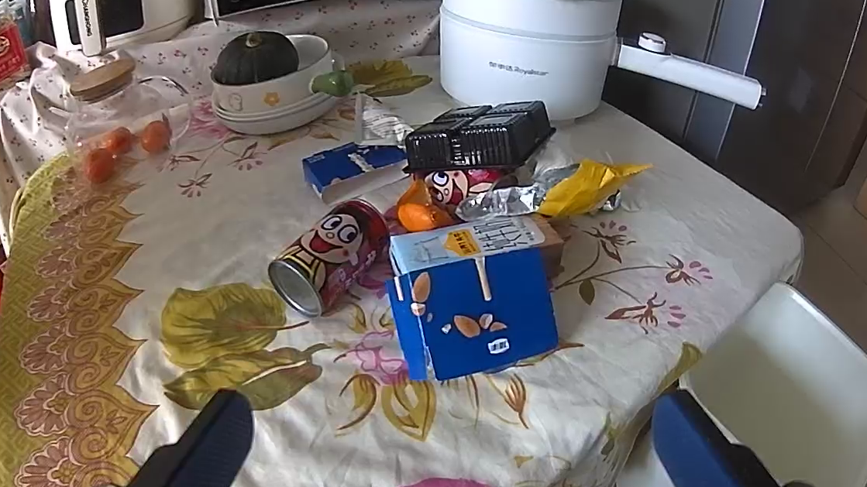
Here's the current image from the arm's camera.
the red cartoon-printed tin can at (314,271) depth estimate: 31cm
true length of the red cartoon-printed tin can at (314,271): 9cm
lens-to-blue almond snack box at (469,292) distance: 29cm
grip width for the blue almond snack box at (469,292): 10cm
